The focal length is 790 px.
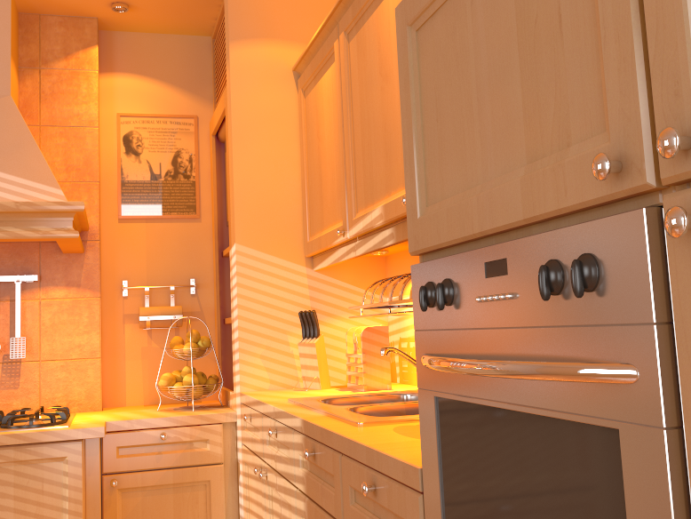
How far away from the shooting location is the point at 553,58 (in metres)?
0.85

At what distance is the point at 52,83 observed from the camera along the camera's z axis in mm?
3387

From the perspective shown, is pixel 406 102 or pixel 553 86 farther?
pixel 406 102

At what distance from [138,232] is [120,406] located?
78cm

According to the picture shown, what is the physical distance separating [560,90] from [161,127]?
3050 millimetres

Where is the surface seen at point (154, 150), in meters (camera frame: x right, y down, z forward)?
(-0.89, -0.50, 3.63)

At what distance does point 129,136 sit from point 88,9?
1.90 ft

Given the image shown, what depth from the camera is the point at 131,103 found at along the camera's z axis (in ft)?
11.9

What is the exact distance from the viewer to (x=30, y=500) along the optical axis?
8.76 ft

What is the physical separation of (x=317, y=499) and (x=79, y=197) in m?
2.05

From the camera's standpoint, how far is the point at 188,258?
363 centimetres

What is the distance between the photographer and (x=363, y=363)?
272 centimetres

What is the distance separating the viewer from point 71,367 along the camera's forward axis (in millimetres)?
3300

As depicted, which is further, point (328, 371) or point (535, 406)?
point (328, 371)

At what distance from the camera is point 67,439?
270cm

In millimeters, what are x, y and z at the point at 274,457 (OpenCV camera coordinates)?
(-211, 581, 2336)

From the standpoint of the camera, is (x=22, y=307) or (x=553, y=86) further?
(x=22, y=307)

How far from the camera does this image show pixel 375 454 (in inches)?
56.3

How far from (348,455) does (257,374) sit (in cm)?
142

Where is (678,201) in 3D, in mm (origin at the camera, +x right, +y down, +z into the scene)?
(275, -48, 652)

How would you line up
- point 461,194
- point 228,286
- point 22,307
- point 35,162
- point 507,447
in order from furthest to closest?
1. point 228,286
2. point 22,307
3. point 35,162
4. point 461,194
5. point 507,447

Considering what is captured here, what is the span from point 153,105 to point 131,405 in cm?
138

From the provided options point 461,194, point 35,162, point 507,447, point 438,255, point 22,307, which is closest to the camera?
point 507,447
